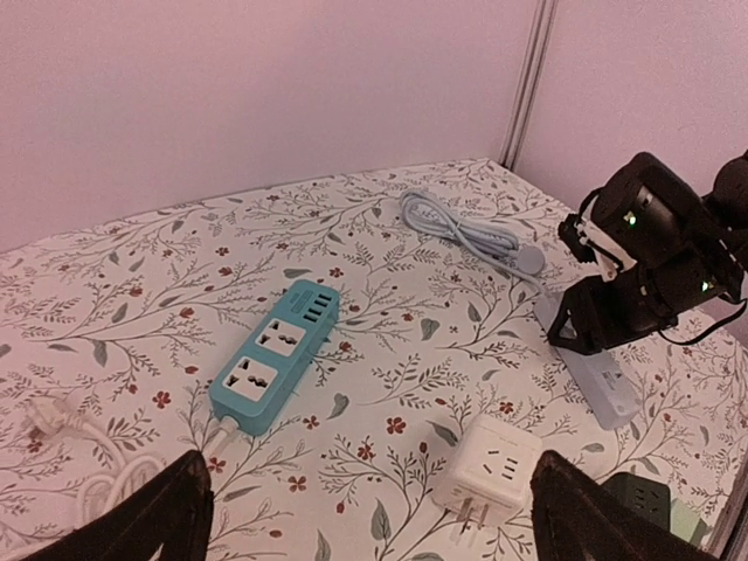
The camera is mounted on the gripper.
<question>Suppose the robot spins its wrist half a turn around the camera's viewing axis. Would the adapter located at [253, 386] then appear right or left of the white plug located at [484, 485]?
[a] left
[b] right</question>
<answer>b</answer>
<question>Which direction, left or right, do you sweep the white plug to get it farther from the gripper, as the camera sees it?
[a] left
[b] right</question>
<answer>b</answer>
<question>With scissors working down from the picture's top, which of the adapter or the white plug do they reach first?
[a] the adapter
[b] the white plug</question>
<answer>a</answer>
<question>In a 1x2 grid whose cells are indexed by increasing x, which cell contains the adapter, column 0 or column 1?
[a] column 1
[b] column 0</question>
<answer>b</answer>
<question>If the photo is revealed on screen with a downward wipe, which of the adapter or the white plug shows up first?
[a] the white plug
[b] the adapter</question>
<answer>b</answer>
